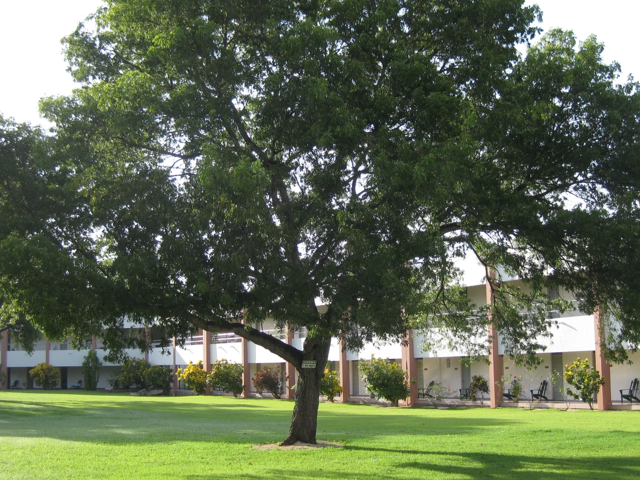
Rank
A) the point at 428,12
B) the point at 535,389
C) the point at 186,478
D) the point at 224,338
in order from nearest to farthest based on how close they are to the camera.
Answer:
1. the point at 186,478
2. the point at 428,12
3. the point at 535,389
4. the point at 224,338

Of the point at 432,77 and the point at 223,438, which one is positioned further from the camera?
the point at 223,438

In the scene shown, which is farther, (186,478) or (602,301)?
(602,301)

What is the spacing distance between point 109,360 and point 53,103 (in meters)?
5.24

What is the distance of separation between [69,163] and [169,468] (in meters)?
6.34

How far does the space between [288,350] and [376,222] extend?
5.28 metres

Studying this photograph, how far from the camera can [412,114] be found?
13.8 meters

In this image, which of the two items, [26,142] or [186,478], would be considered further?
[26,142]

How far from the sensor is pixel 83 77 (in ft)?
54.3

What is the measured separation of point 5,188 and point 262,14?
7093 mm

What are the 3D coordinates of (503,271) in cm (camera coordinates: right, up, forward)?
(628, -107, 2568)

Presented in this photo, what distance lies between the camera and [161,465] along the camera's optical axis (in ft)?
46.3

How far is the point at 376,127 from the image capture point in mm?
13836

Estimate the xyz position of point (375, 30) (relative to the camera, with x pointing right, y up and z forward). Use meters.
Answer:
(1.03, 3.90, 13.95)

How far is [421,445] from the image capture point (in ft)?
56.6

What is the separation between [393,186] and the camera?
12548 millimetres

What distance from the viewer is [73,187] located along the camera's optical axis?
1492 centimetres

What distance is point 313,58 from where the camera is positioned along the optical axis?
13.4m

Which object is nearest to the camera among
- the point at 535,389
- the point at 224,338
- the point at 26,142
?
the point at 26,142

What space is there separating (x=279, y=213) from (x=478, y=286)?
2342 cm

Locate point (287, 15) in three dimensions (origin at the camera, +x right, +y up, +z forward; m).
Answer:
(-0.63, 4.32, 14.50)

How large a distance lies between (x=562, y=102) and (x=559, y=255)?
307cm

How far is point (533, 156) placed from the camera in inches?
584
